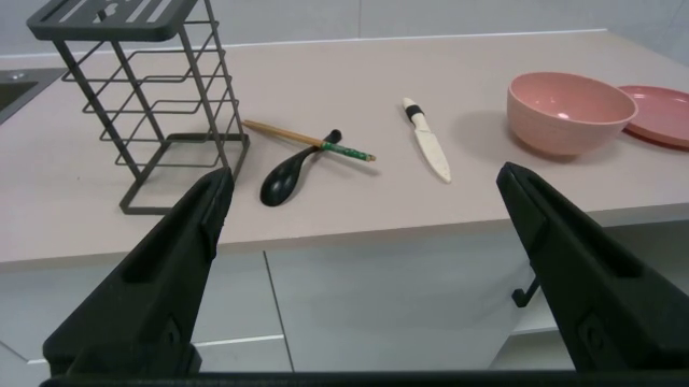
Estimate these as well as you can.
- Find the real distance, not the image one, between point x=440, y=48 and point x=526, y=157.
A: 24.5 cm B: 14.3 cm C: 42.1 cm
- C
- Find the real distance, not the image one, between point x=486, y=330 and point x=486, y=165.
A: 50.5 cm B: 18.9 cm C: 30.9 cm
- C
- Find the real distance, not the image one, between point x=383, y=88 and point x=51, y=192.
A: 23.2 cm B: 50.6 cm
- B
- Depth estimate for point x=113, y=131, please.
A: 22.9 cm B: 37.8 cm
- B
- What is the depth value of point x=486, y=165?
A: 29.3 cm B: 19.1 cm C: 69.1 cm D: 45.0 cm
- D
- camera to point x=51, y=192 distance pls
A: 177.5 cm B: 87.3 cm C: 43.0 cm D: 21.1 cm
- C
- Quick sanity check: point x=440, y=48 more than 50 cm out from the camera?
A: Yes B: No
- A
